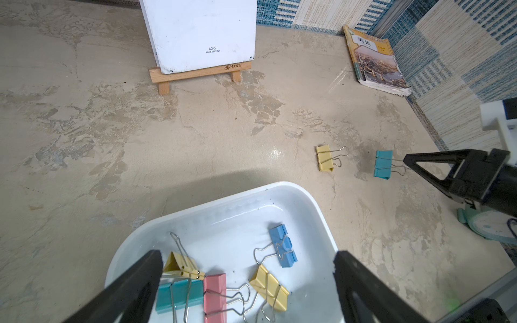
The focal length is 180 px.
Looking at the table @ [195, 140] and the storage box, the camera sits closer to the storage box.
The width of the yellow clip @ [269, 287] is 27 millimeters.
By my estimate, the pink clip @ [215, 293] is 217 millimeters from the camera.
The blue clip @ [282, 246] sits 255 millimeters from the camera.
